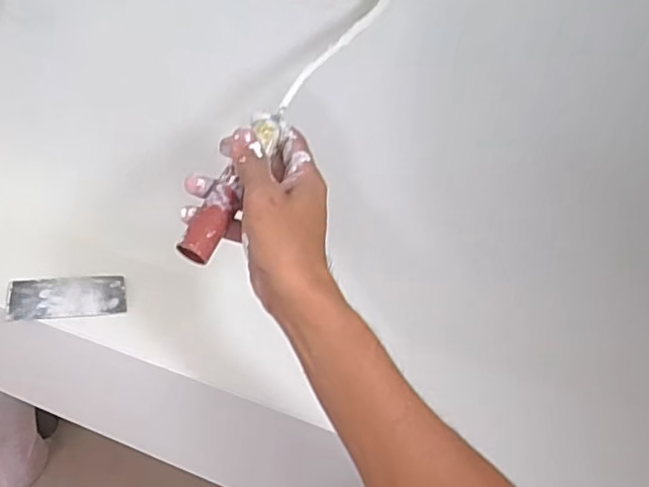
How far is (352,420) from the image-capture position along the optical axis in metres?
0.38

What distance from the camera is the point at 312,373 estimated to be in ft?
1.32

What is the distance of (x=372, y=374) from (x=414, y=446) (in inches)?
1.94

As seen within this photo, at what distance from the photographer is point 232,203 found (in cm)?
43.6

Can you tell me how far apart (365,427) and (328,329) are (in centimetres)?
6.6

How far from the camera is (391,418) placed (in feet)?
1.19

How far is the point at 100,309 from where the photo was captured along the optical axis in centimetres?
69.2

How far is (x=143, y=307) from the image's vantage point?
0.71m

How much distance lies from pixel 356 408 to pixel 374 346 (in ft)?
0.14

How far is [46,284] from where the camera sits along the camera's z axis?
0.71 m

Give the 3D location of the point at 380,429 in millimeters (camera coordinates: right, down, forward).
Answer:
(33, 116, 365)

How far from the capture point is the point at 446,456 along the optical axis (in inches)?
13.94

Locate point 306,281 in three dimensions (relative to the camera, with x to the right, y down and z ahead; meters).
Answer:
(-0.013, 0.027, 0.390)

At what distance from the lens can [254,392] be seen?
702 mm

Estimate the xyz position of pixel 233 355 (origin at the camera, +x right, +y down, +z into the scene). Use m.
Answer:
(-0.112, 0.138, 0.706)

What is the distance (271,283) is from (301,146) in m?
0.12
